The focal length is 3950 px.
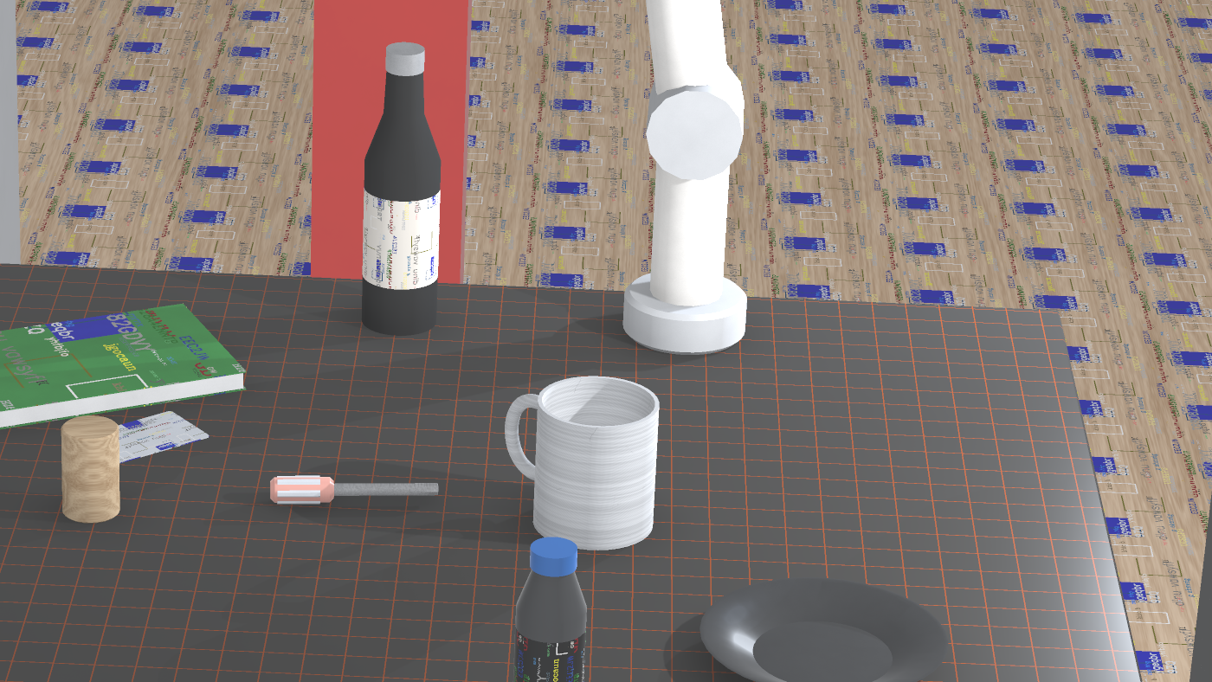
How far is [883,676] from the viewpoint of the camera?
264.9cm

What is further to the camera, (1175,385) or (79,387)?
(1175,385)

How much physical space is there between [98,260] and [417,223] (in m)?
2.494

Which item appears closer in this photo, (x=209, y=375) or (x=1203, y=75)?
(x=209, y=375)

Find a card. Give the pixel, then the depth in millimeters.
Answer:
(156, 435), 2947 millimeters

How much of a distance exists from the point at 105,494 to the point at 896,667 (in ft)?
1.911

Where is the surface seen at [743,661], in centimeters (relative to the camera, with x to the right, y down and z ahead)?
(9.2, 21.5, 264.7)

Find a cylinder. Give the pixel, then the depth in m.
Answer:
(90, 469), 2.795 m

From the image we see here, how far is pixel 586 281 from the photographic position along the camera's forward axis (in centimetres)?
553.4

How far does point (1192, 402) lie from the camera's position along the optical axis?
5252 mm

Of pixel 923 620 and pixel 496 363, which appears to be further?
pixel 496 363

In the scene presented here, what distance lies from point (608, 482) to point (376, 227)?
0.410 metres

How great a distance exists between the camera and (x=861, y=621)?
2714mm

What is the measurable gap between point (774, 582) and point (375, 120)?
261.1 cm

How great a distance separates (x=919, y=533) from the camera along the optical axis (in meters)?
2.855

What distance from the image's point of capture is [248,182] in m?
5.818

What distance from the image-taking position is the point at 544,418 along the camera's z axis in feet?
9.158

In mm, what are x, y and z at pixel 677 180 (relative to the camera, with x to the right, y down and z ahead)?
(56, -125, 3084)

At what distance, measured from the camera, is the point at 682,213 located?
3092 mm
